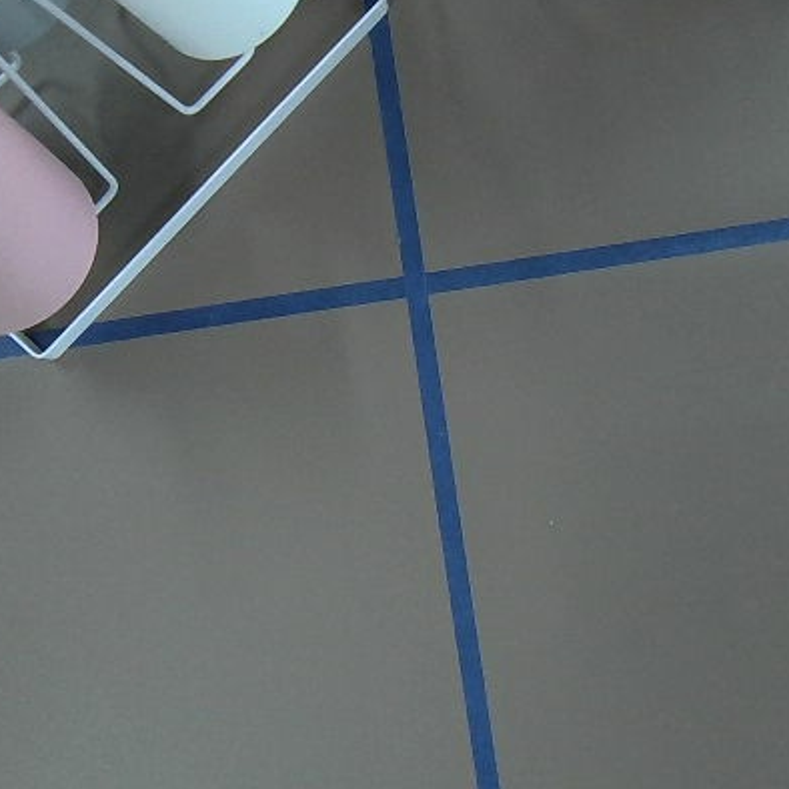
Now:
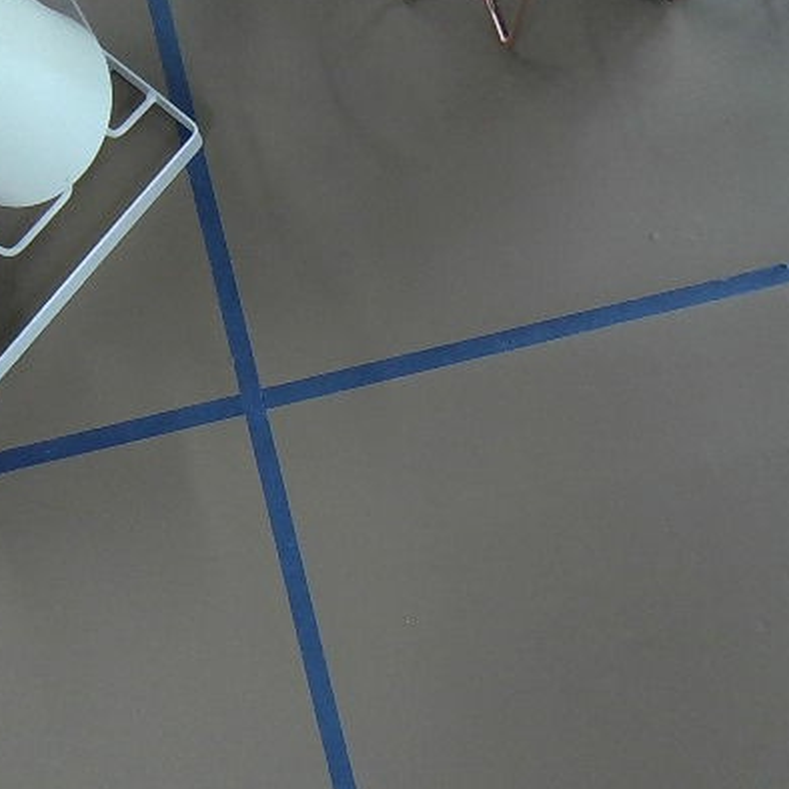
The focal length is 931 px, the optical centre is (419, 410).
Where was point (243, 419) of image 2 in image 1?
[404, 302]
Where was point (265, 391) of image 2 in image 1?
[429, 275]
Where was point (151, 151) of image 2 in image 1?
[335, 15]
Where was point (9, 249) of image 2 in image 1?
[188, 106]
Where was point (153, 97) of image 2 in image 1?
out of view
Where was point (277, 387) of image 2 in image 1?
[441, 272]
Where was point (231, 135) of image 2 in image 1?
[417, 2]
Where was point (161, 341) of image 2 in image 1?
[329, 215]
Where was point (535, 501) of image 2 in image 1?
[697, 416]
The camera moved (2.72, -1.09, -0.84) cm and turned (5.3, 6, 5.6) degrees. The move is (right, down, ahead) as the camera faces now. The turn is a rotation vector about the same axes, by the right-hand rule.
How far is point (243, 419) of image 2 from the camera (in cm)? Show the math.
Match in image 1: (404, 302)
Lens distortion: small
Without the rotation = (404, 302) rotated by (-5.3, -6, -5.6) degrees = (300, 395)
Shift in x = 300 - 243 = 57 px
Pixels from centre = 300 - 419 = -119 px
Depth = (focal length * move right - pixels from centre * move ahead) / shift = (931 * 2.72 - (-119) * (-0.84)) / 57 = (2532.32 - 99.96) / 57 = 2432.36 / 57 = 42.7 cm
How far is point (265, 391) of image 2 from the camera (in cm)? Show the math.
Match in image 1: (429, 275)
Lens distortion: small
Without the rotation = (429, 275) rotated by (-5.3, -6, -5.6) degrees = (323, 366)
Shift in x = 323 - 265 = 58 px
Pixels from centre = 323 - 419 = -96 px
Depth = (focal length * move right - pixels from centre * move ahead) / shift = (931 * 2.72 - (-96) * (-0.84)) / 58 = (2532.32 - 80.64) / 58 = 2451.68 / 58 = 42.3 cm
